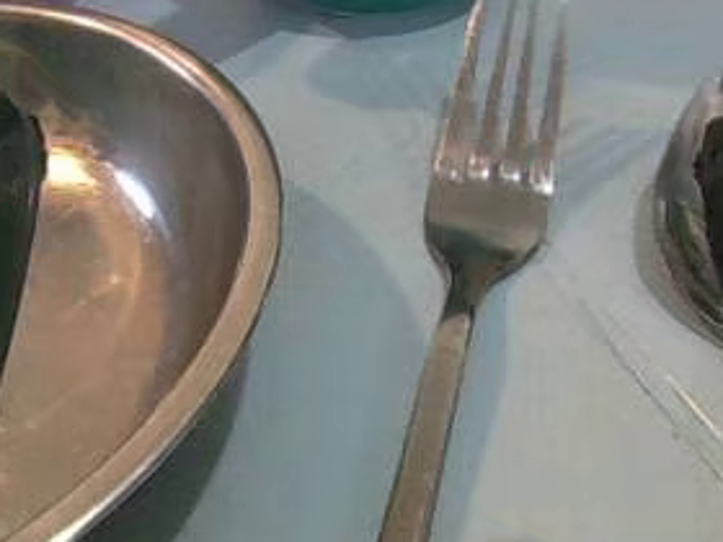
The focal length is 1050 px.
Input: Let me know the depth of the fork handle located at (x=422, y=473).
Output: About 0.16 metres.
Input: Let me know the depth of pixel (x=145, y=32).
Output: About 0.20 metres.
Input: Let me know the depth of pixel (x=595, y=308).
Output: About 0.19 metres.
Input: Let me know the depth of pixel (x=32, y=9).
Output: About 0.21 metres.
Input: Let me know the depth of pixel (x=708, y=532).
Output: About 0.15 metres.
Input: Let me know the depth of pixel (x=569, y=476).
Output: About 0.16 metres.
